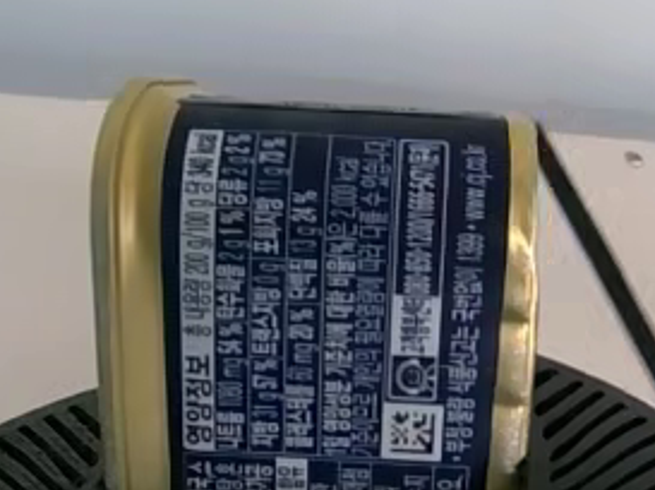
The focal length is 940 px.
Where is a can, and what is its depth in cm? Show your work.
Location: (315, 272)
Edges: (104, 432), (526, 432)
Span in pixels = 526 - 104 = 422 px
True span ~ 4.7 cm
Distance from the camera = focal length * true span / span in pixels = 940 * 4.7 / 422 = 10.5 cm
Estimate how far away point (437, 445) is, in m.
0.10
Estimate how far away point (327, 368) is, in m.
0.10
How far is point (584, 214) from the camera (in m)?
0.59
